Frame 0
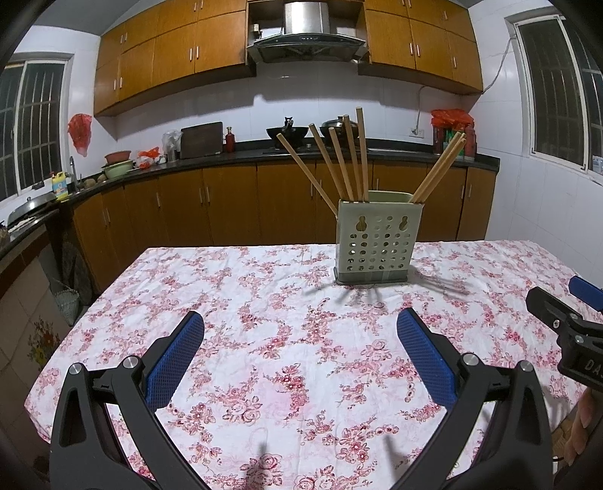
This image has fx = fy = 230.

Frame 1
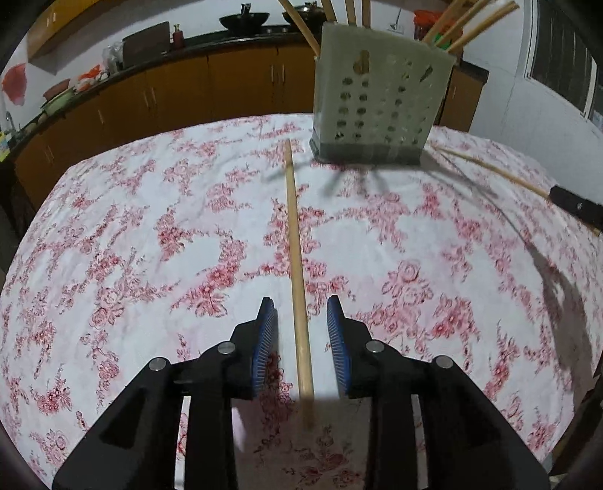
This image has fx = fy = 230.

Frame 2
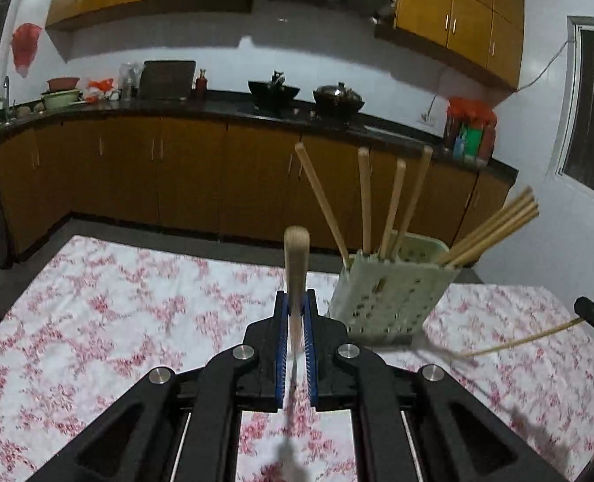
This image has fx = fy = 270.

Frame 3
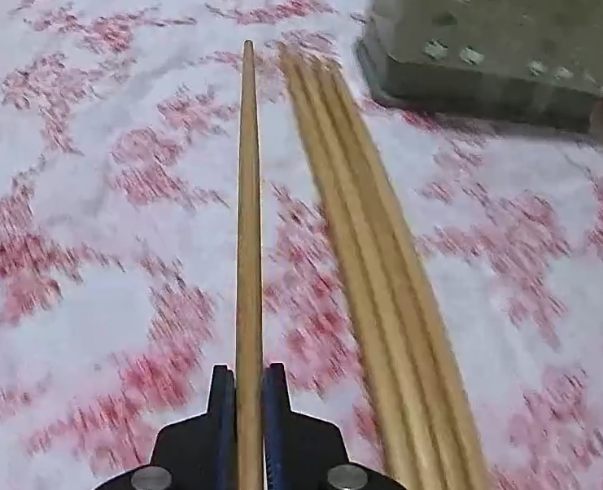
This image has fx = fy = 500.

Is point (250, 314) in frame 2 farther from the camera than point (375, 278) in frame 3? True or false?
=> true
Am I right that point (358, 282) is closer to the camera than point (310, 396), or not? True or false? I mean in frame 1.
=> false
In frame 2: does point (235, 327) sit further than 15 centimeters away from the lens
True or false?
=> true
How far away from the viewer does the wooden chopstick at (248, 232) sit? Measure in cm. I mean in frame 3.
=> 15.9 centimeters
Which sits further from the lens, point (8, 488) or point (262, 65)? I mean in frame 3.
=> point (262, 65)
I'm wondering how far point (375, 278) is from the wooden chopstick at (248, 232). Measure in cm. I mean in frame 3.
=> 4.2 centimeters
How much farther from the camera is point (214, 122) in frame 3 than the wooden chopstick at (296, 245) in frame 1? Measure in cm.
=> 3.2 centimeters
